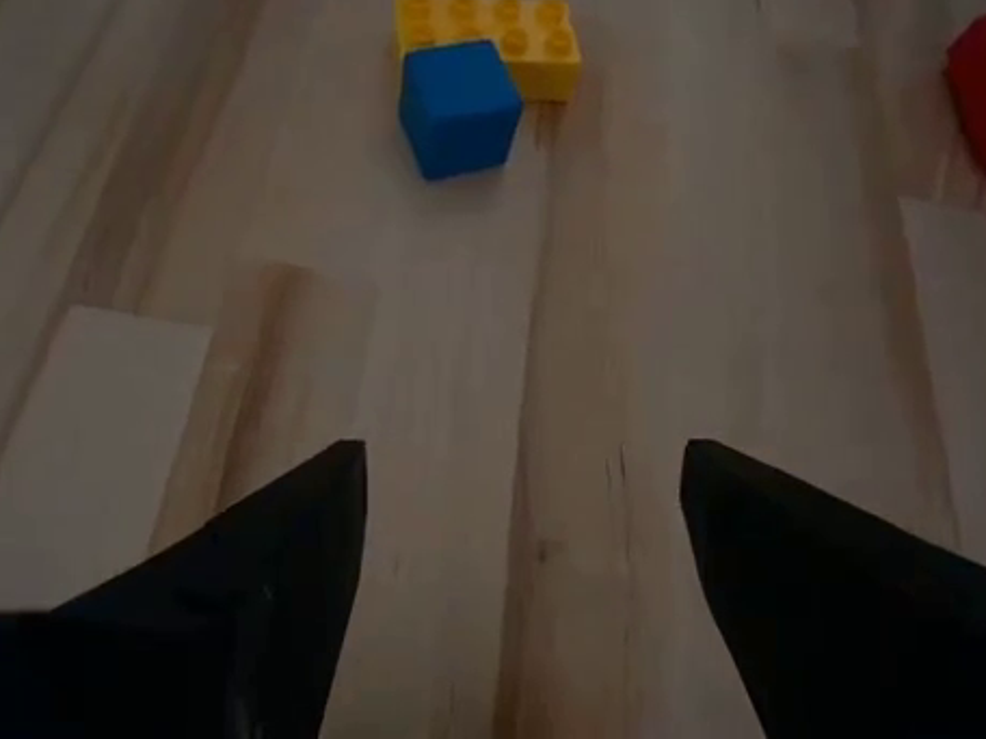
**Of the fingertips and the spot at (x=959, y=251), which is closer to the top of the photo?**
The spot at (x=959, y=251)

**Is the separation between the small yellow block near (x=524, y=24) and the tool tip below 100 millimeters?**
No

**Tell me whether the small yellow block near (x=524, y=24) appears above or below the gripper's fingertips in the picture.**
Above

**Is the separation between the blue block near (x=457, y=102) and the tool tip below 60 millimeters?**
No

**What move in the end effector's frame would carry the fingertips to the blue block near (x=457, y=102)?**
Left 14 millimeters, up 55 millimeters, forward 132 millimeters

